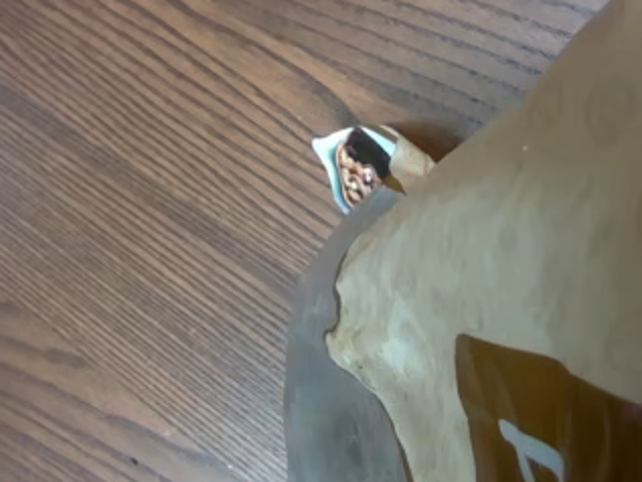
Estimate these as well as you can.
**Question:** Check if the spot at pixel (73, 175) is closer to camera than the spot at pixel (300, 300).
**Answer:** no

**Question:** From where this photo was taken, how far away is the spot at pixel (118, 146)? (Unit: millimeters) A rough figure will do.
**Answer:** about 273mm

**Question:** Report the point-to-point distance between the spot at pixel (73, 175) and the spot at pixel (189, 199). (Unit: millimeters) A rough figure will do.
**Answer:** about 59mm

**Question:** dist the spot at pixel (118, 146) to the spot at pixel (175, 399)? (Unit: millimeters) A rough figure will do.
**Answer:** about 108mm

**Question:** What is the distance between the camera and the spot at pixel (189, 199)? (Unit: millimeters) A rough figure will do.
**Answer:** about 263mm

**Question:** What's the distance to the spot at pixel (175, 399) from the camera position? (Unit: millimeters) A rough figure will do.
**Answer:** about 278mm

**Question:** the depth at the spot at pixel (171, 379)? (Unit: millimeters) A rough figure will do.
**Answer:** about 278mm

